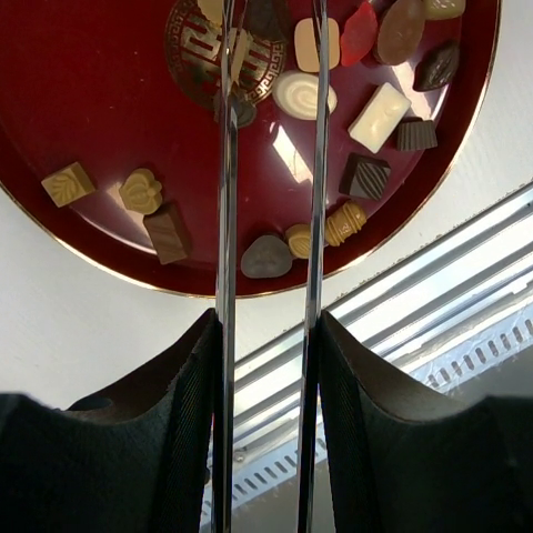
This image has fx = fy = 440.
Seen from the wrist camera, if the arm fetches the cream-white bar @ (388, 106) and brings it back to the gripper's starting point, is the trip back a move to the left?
yes
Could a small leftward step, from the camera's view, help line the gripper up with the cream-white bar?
no
